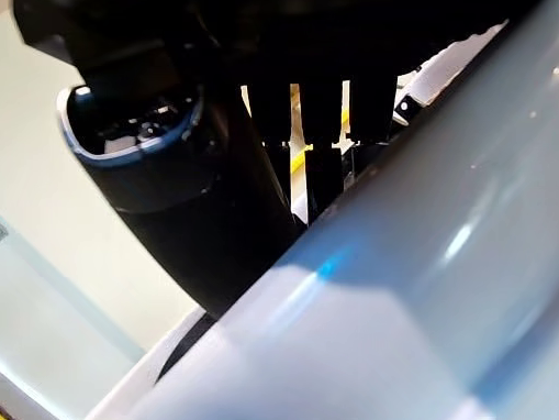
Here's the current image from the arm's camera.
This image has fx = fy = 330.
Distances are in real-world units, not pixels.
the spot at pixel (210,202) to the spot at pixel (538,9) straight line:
6.9 cm.
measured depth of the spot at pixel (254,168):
6.8 cm.
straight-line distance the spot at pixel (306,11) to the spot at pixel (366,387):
6.0 cm.
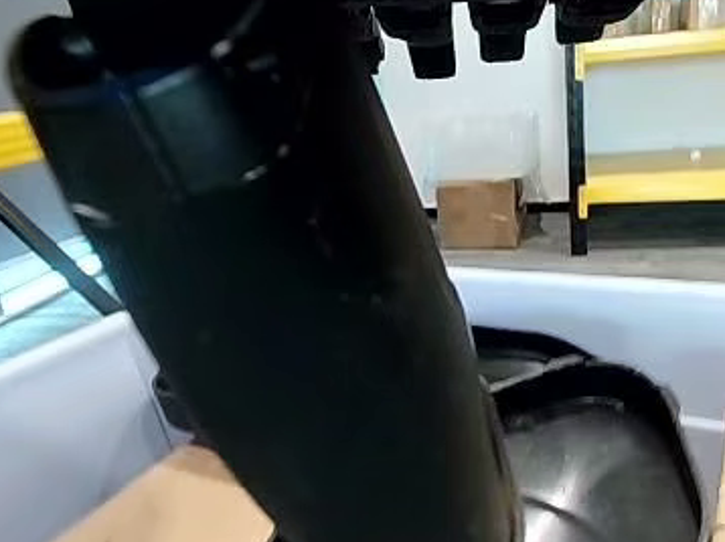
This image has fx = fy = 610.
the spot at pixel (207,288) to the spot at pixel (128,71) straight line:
2.1 cm.
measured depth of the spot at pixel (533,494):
25.3 cm.
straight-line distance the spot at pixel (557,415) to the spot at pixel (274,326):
24.8 cm.
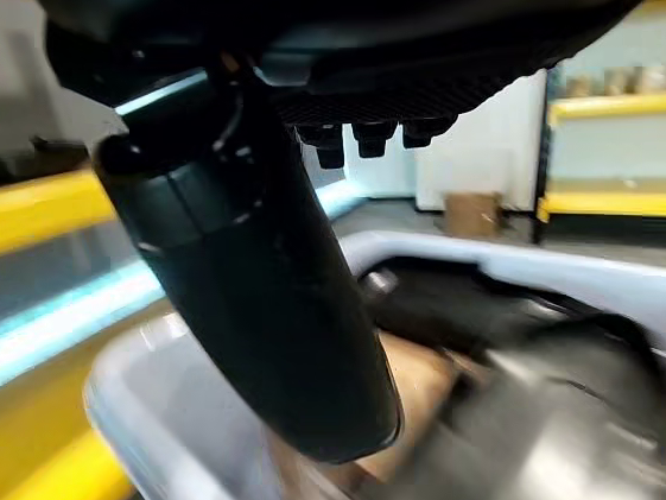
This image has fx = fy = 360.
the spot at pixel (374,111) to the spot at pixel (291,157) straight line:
1.9 cm.
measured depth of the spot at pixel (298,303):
6.4 cm.
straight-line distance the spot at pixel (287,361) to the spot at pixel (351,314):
1.5 cm.
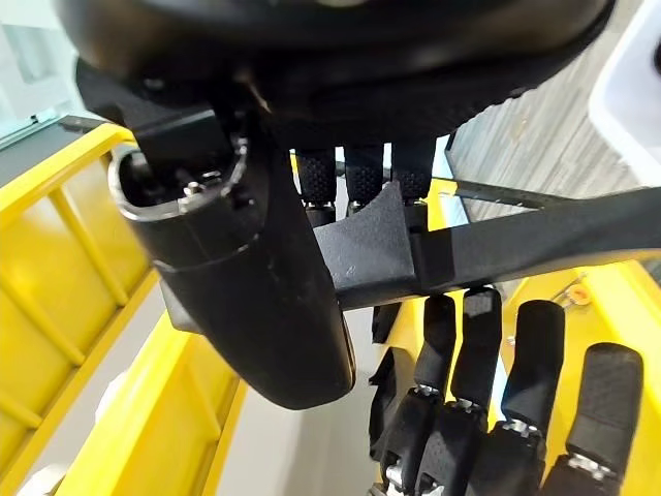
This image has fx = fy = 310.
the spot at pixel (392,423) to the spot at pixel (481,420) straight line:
3.2 cm.
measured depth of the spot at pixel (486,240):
12.7 cm.
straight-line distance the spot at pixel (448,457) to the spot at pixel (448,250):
7.4 cm.
